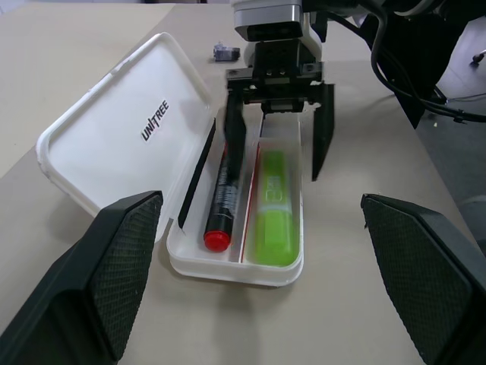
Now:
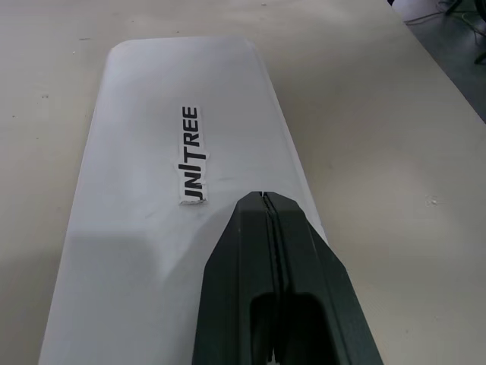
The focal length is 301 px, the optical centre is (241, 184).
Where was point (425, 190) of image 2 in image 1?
[381, 189]
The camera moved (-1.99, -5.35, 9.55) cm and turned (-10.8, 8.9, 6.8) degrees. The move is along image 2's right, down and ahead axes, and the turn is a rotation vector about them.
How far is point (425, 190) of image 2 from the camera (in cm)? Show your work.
Match in image 1: (381, 189)
Lens distortion: small
Corrected for the turn = (381, 189) rotated by (10.8, -8.9, -6.8) degrees = (326, 120)
Disparity in x = 326 - 425 = -99 px
Pixels from centre = 326 - 241 = 85 px
Depth = (focal length × move right - pixels from centre × move ahead) / disparity = (301 × (-1.99) - 85 × 9.55) / (-99) = (-598.99 - 811.75) / (-99) = -1410.74 / (-99) = 14.2 cm
